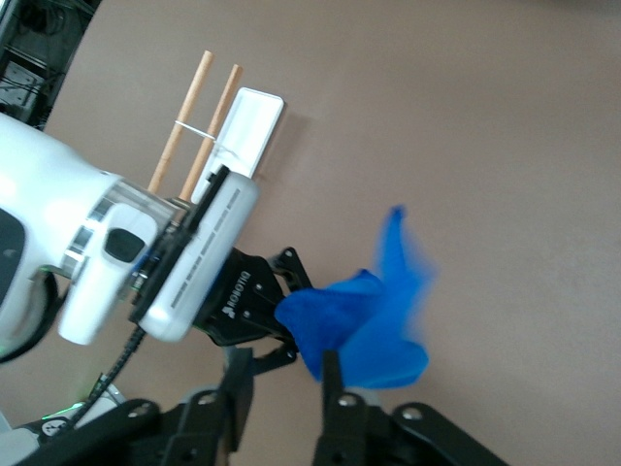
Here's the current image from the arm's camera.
depth from camera for the spot at (95,249)
Roughly is fine. Tell me briefly.
=> 245 mm.
What depth does the camera see the towel at? Roughly is fine. Tell me briefly.
=> About 202 mm from the camera.
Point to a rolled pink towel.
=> I don't see the rolled pink towel anywhere in the frame.
